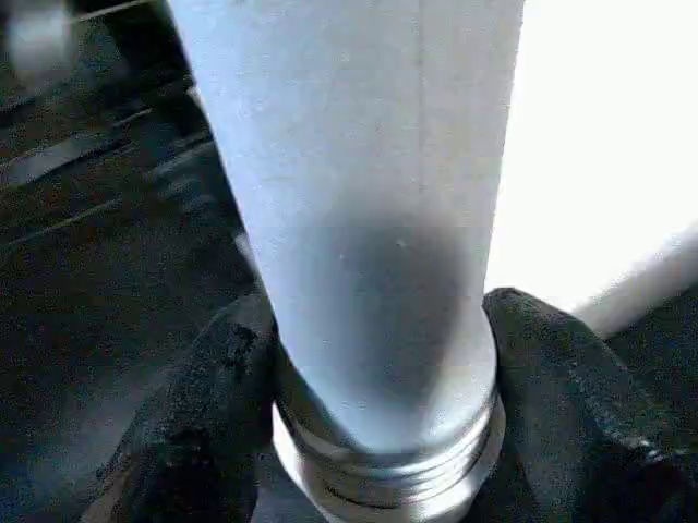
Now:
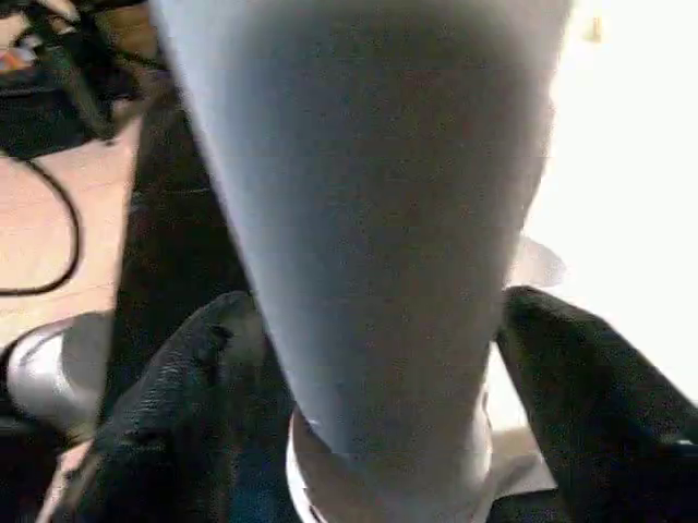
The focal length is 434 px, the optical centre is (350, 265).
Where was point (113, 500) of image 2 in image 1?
on the gripper
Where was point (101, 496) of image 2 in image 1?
on the gripper
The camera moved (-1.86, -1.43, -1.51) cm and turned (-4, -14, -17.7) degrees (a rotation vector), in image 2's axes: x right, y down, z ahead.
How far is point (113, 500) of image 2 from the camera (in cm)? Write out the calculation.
Match in image 1: it moves with the camera, so can't triangulate
Estimated depth: about 5.6 cm
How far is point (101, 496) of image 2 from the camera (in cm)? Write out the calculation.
Match in image 1: it moves with the camera, so can't triangulate
Estimated depth: about 5.7 cm
